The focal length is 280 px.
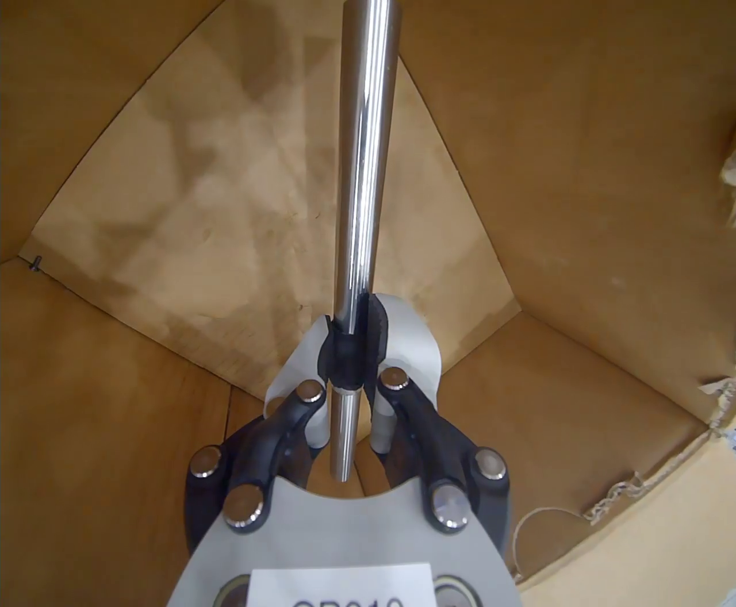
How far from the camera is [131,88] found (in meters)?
0.123

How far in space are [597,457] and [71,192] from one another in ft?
1.119

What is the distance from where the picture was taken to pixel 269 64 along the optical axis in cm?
13.1

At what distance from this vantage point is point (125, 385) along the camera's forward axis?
14.7cm

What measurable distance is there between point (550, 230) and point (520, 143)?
0.169 feet

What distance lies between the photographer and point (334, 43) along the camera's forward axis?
0.133m

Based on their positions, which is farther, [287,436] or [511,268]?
[511,268]

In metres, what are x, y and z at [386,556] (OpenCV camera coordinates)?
(0.006, 0.049, 0.054)

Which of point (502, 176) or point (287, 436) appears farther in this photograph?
point (502, 176)

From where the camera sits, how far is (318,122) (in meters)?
0.148

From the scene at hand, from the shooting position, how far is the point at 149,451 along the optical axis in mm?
136

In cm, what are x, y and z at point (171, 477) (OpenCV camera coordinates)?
(-9.0, 8.4, 13.7)

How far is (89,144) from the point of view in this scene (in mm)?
129

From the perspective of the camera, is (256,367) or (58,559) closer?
(58,559)

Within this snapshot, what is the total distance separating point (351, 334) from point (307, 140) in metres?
0.112

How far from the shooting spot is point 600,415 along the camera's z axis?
182 millimetres

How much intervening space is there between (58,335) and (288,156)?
0.148 metres

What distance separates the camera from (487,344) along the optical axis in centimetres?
26.5

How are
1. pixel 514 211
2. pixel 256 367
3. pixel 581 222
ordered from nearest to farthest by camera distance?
pixel 581 222 < pixel 514 211 < pixel 256 367

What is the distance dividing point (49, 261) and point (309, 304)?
0.479 ft

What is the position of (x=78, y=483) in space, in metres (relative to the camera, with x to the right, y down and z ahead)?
(-0.108, 0.069, 0.104)

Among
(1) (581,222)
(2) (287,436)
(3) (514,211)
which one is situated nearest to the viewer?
(2) (287,436)

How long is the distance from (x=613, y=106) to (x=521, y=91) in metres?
0.034
